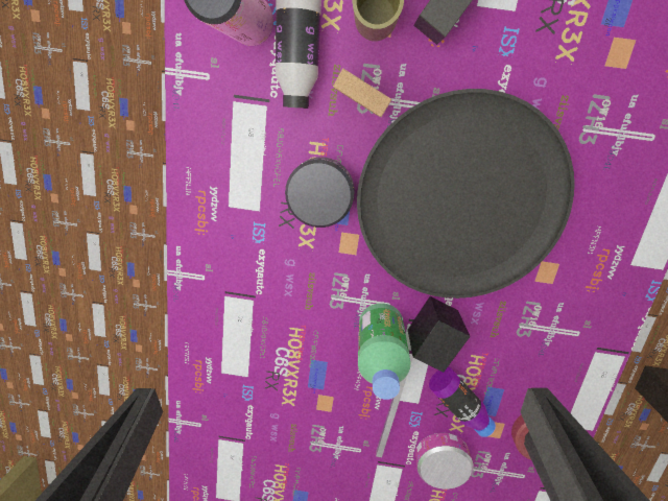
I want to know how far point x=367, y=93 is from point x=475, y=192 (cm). about 21.5 cm
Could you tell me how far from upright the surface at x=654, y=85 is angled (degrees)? about 90 degrees
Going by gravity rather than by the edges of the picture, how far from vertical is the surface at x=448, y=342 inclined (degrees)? about 90 degrees
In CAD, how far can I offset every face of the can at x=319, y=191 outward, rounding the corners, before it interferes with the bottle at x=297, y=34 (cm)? about 5.8 cm
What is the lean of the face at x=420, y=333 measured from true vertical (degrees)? about 0 degrees
